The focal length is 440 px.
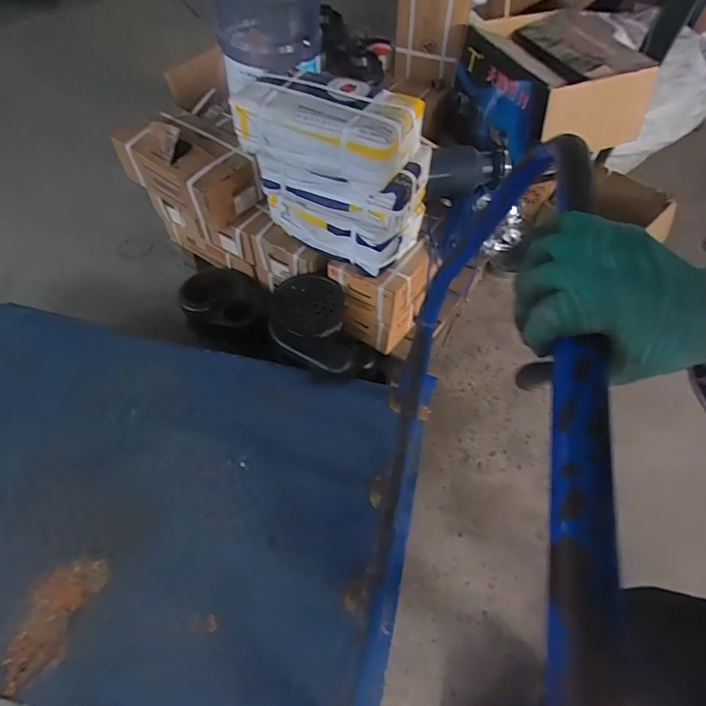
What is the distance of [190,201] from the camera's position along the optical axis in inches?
46.42

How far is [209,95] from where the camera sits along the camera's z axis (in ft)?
4.421

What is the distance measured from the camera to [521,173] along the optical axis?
4.050 feet

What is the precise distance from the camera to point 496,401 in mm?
1328

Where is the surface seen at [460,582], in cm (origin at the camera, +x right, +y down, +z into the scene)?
(26.0, 55.7, 106.3)

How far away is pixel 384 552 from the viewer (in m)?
0.862

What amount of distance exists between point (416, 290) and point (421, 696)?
37.17 inches

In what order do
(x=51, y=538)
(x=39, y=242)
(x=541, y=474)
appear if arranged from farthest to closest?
1. (x=39, y=242)
2. (x=541, y=474)
3. (x=51, y=538)

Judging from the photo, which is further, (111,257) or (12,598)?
(111,257)

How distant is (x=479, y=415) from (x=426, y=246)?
1.735 feet

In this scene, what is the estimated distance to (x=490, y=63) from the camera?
46.63 inches

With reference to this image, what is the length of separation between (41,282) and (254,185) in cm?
97.2

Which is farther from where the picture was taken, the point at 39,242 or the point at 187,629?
the point at 39,242

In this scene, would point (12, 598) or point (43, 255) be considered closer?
point (12, 598)

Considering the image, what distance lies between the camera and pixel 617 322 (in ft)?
0.872

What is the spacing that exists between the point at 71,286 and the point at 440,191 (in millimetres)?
1390

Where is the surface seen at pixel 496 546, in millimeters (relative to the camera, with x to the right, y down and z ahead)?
(359, 485, 1100)

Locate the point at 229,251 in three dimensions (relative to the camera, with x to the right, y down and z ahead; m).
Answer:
(-0.373, -0.306, 1.317)

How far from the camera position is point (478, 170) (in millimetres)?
1205

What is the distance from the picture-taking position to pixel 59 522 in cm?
95.0

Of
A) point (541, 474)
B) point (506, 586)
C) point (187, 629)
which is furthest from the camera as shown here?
point (541, 474)

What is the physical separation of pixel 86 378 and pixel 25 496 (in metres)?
0.304

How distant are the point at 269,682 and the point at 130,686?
0.804 ft
